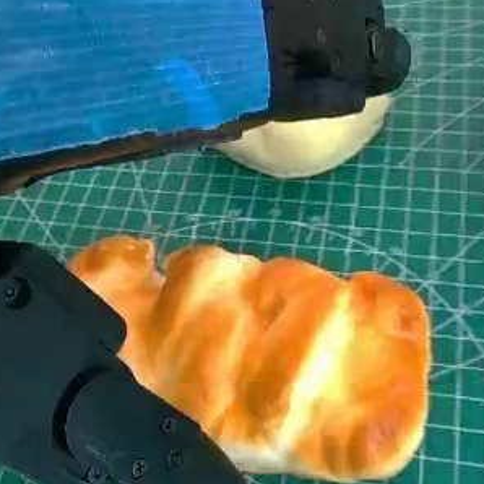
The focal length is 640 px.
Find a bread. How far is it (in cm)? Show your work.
Position in the image: (283, 150)
Opposite edges: (237, 162), (380, 127)
Size in the image = √((380 − 237)² + (162 − 127)²) = 147 px
True size ≈ 5.7 cm
Depth = focal length × true size / size in the image = 640 × 5.7 / 147 = 24.8 cm
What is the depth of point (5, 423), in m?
0.080
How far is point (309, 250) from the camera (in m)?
0.227
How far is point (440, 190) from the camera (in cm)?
23.5
